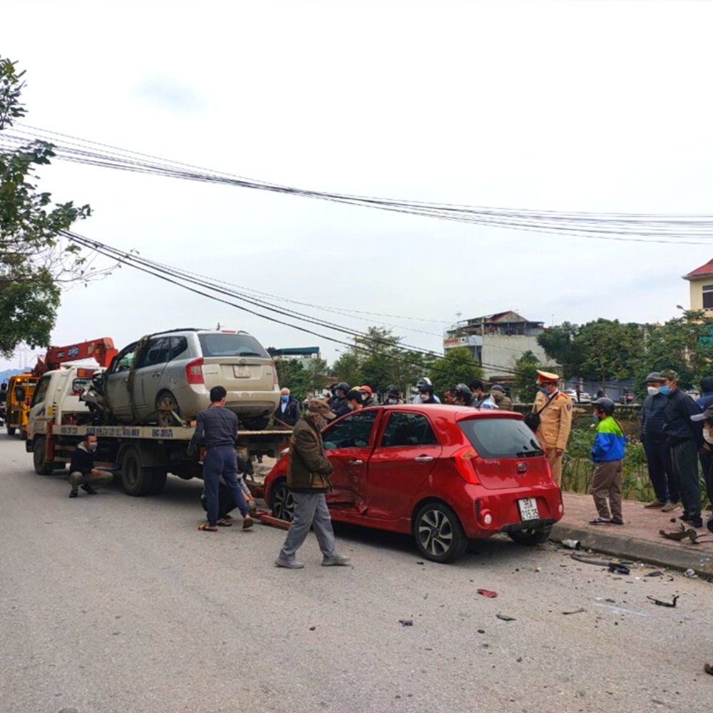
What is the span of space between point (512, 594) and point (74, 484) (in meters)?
8.18

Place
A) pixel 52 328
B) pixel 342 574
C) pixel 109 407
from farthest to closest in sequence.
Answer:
pixel 52 328, pixel 109 407, pixel 342 574

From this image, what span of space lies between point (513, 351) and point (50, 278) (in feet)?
188

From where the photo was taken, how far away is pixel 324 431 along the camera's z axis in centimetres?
865

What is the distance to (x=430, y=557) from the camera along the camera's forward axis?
722 centimetres

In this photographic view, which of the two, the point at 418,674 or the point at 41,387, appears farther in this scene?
the point at 41,387

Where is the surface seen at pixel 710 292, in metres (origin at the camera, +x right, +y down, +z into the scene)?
(19.48, -3.51, 39.56)

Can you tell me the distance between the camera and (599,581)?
6.66 m

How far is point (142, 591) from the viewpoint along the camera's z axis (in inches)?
242

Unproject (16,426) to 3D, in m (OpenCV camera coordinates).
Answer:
(-13.15, 2.71, 27.77)

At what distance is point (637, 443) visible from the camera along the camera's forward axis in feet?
53.7

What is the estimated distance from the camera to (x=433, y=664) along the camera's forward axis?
4.52 meters

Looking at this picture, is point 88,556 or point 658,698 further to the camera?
point 88,556

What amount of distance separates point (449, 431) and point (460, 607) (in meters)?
2.04

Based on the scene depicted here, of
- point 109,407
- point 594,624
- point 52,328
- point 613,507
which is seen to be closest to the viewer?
point 594,624

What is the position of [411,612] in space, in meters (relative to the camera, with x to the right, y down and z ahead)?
(0.43, 1.98, 5.56)

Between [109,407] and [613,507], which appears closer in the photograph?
[613,507]

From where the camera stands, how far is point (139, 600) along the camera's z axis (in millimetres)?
5879

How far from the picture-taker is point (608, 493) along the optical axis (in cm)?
864

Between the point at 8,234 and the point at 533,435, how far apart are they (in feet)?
34.0

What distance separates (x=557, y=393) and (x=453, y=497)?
10.9 ft

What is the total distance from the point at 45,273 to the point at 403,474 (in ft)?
37.4

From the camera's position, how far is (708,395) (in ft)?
27.0
